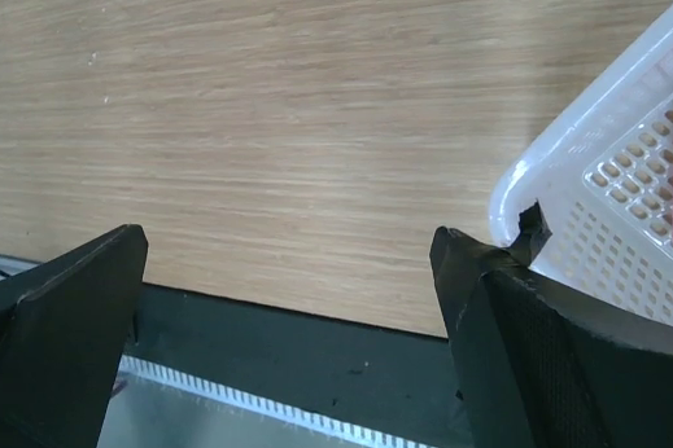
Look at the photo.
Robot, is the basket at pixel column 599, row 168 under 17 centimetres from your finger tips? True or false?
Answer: False.
